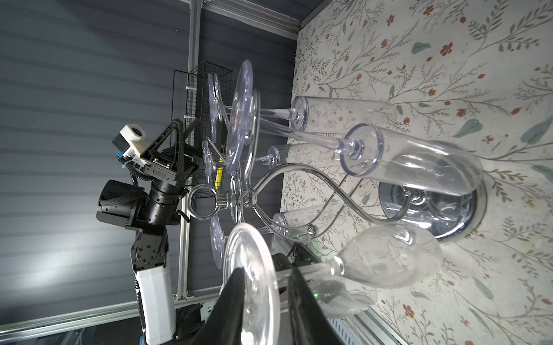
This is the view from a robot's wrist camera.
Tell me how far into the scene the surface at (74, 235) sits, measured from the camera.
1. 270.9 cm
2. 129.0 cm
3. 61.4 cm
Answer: 3
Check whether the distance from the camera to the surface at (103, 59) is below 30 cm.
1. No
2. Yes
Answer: 1
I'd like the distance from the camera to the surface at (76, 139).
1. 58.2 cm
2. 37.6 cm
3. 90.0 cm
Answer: 1
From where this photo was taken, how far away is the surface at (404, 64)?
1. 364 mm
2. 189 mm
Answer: 1
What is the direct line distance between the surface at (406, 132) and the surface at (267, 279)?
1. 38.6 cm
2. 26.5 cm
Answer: 1
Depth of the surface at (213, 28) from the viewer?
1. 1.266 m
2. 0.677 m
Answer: 2
